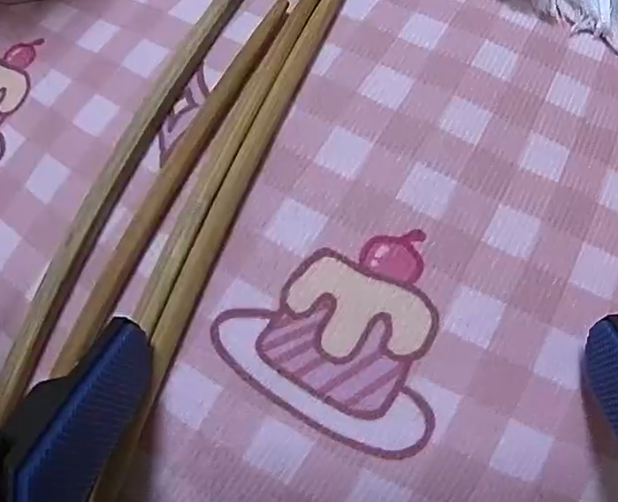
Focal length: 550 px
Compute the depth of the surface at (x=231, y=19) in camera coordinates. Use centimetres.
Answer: It's 16.4 cm away.
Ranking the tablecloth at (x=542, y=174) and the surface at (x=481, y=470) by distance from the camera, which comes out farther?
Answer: The tablecloth at (x=542, y=174), by depth.
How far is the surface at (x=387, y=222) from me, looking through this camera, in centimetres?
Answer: Roughly 13.5 cm.
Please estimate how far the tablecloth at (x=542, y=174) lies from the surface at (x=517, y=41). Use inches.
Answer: Just about 1.8 in.
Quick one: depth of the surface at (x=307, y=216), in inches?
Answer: The camera is 5.4 in from the surface at (x=307, y=216).
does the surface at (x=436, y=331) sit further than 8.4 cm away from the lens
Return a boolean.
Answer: True
